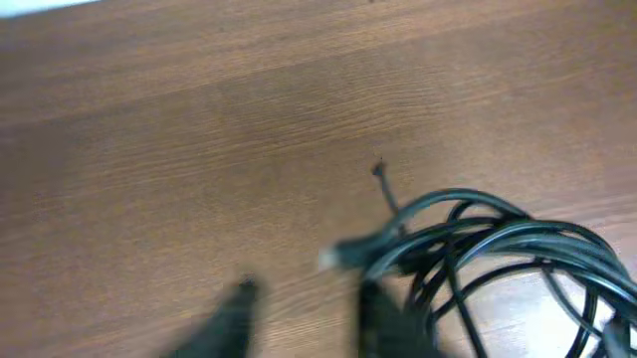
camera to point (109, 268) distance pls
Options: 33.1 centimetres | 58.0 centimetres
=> 33.1 centimetres
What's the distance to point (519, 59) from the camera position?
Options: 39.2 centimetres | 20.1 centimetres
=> 39.2 centimetres
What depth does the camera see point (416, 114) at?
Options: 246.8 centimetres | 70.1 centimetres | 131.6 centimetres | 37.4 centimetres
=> 37.4 centimetres
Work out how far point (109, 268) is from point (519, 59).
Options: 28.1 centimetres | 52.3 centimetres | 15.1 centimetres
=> 52.3 centimetres
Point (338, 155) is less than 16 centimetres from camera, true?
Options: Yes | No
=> No
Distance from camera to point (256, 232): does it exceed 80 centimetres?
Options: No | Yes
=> No
